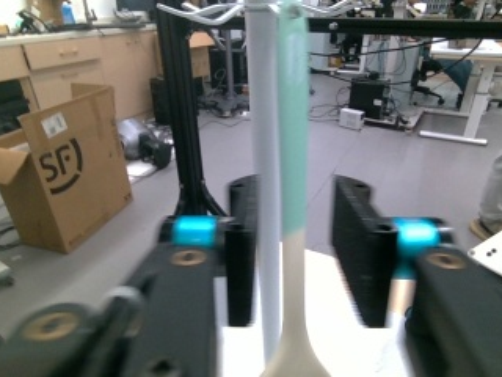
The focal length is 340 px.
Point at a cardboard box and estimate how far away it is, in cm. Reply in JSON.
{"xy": [54, 162], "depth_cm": 144.8}
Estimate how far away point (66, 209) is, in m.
1.540
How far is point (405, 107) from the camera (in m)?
3.289
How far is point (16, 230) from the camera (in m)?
1.747
